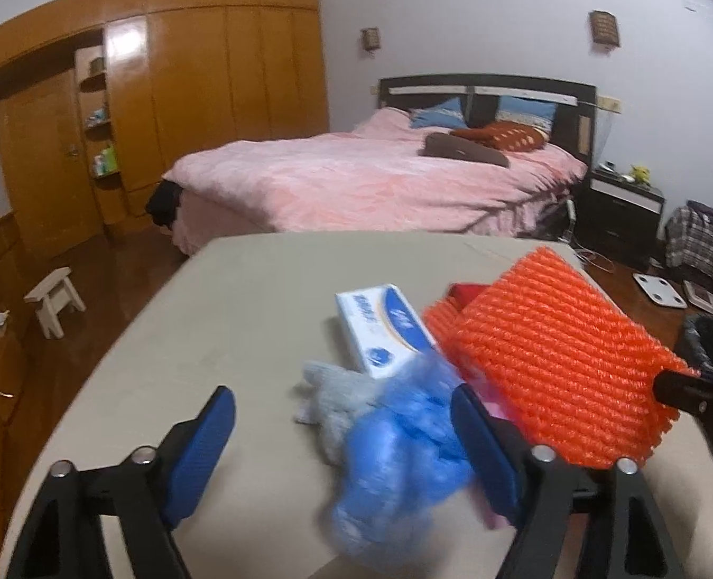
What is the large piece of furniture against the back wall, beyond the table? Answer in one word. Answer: Bed
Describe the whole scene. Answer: A gripper is held over a pale tabletop with a small pile of items on it, including a blue plastic bag, a blue and white box and a textured orange-red cloth. Behind it is a bedroom with a bed in pink covers, wooden cupboards along the left and a dark nightstand on the right.
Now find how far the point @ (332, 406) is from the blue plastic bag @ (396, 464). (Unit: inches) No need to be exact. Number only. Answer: 2
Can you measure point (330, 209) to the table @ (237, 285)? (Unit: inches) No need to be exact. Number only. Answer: 12
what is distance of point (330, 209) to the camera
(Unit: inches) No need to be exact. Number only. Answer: 24
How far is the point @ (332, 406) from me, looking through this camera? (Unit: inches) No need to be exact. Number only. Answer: 7
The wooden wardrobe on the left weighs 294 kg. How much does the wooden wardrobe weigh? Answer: It weighs 294 kg.
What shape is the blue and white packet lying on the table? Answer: It is a rectangular box.
